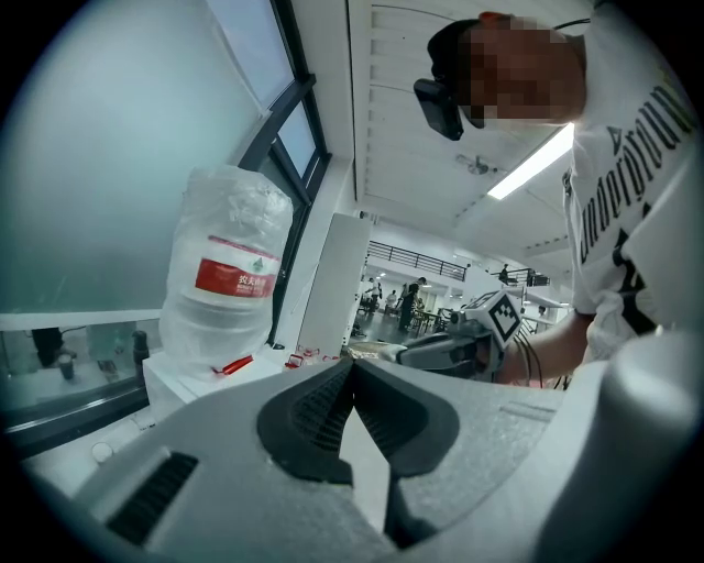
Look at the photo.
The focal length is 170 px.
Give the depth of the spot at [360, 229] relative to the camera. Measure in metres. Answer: 1.62 meters
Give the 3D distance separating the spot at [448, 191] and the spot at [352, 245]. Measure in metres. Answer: 1.83 meters
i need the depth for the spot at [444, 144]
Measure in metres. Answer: 1.38 meters
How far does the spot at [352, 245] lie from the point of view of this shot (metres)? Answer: 1.61 meters
